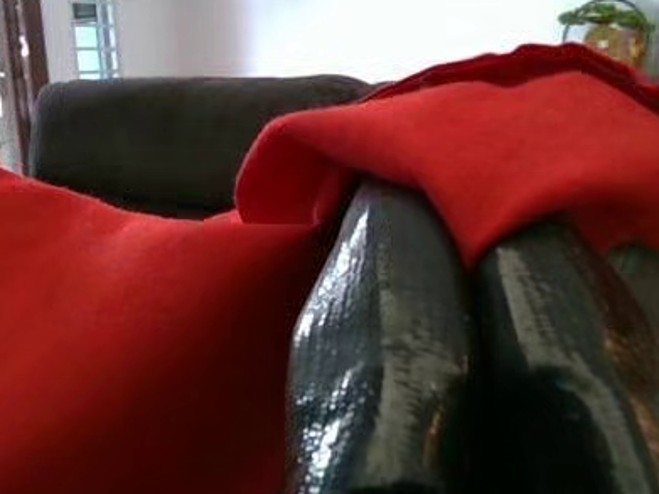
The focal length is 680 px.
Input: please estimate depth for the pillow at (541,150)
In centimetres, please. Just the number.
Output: 7.1
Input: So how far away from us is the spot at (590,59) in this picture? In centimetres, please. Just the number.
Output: 8.8
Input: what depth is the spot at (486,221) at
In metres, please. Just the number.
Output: 0.064
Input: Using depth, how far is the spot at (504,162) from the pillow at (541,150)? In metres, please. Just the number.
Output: 0.005
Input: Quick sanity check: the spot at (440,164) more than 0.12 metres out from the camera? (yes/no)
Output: No
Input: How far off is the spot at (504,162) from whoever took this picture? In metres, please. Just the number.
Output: 0.069
